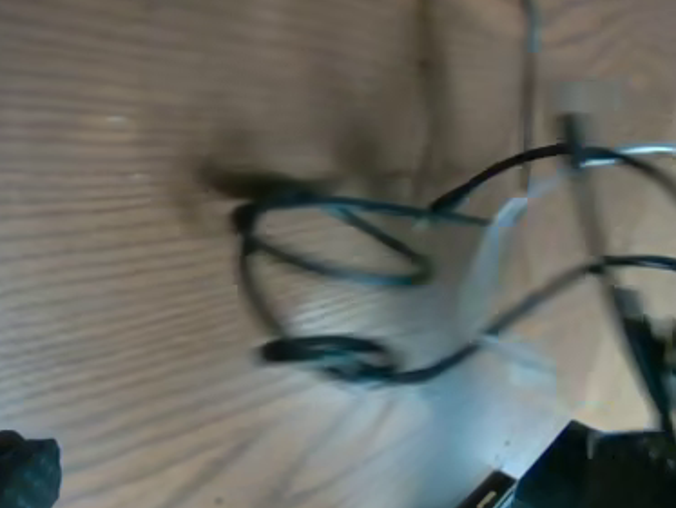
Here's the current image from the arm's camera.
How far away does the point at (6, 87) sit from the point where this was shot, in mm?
Roughly 133 mm from the viewpoint.
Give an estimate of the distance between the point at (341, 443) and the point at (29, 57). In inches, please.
The distance is about 9 in.
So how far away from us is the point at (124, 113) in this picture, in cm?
Looks like 16 cm.
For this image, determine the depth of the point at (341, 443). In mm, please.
I'd say 312 mm.
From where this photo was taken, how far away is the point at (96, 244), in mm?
163 mm from the camera.
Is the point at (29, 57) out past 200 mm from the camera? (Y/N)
N
